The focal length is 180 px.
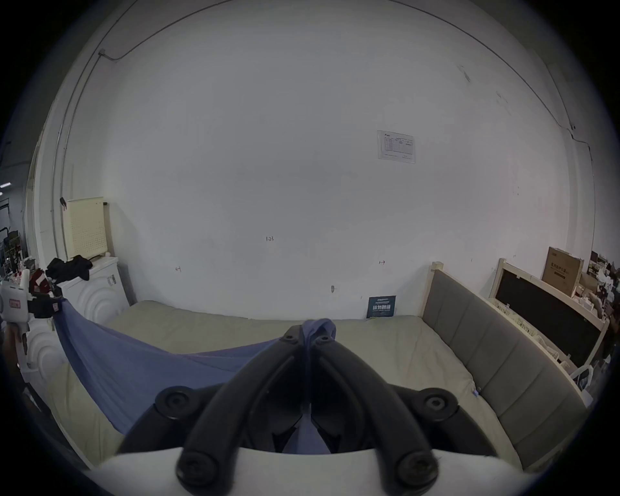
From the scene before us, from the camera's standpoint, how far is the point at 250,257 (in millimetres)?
945

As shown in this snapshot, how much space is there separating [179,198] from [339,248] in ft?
3.142

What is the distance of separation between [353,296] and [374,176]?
2.152 ft

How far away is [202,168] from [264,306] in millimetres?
852

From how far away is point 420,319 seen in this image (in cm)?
91.3

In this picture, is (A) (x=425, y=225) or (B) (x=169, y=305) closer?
(A) (x=425, y=225)

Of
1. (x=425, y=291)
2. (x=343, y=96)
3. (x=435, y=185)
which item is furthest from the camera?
(x=425, y=291)

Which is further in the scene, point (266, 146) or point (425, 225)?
point (425, 225)

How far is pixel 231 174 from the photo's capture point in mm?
841

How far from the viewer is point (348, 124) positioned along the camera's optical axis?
77.9 centimetres

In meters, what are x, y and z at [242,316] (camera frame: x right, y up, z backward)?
(-0.415, -0.416, -1.024)

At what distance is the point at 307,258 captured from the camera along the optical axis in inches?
37.22

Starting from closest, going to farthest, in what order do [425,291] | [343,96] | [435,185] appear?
[343,96] → [435,185] → [425,291]

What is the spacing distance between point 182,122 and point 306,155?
0.803 meters

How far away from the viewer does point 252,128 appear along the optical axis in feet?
2.563

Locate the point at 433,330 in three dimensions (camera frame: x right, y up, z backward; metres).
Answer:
(0.664, -0.440, -0.776)

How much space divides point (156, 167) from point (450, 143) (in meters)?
1.811

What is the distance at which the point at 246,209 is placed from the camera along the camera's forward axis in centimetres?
88.5

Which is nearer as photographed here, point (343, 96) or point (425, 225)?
point (343, 96)

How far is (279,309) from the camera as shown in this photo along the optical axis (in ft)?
3.336

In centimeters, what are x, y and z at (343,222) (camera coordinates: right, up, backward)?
(16.6, 13.1, -90.1)

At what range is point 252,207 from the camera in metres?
0.884

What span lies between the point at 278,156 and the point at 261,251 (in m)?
0.489
